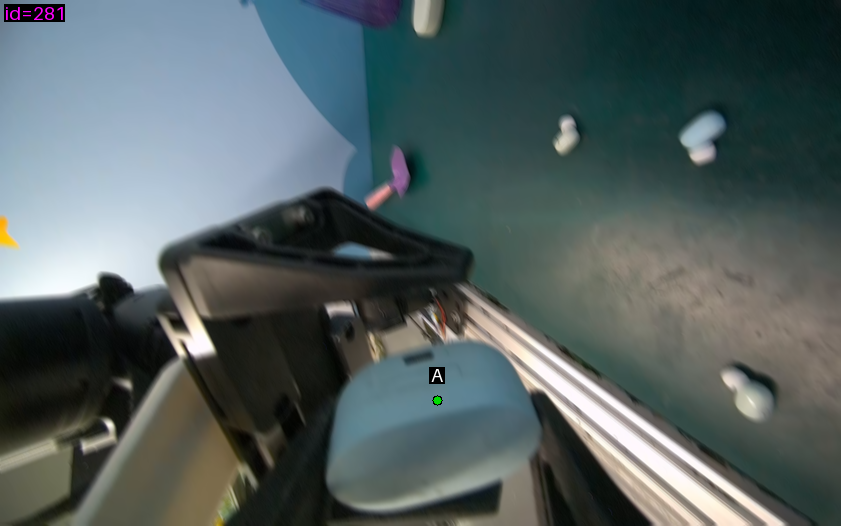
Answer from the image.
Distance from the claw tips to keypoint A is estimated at 2.9 cm.
